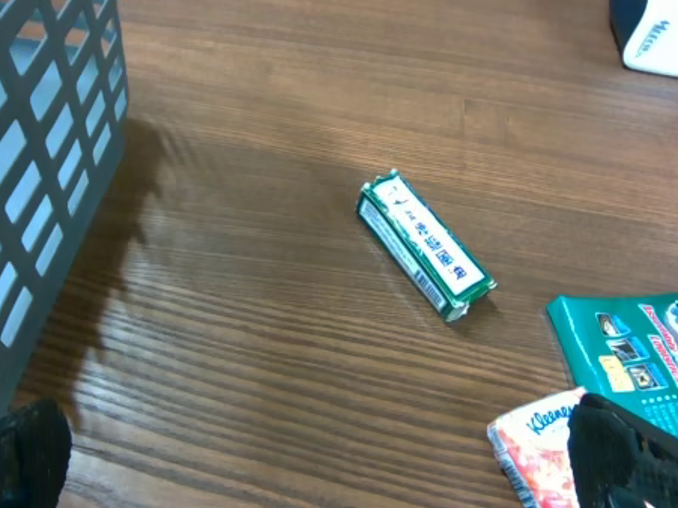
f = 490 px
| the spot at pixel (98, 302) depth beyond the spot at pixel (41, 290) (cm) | 4 |
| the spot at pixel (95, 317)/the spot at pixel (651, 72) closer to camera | spot at pixel (95, 317) |
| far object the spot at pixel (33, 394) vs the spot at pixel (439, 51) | spot at pixel (439, 51) |
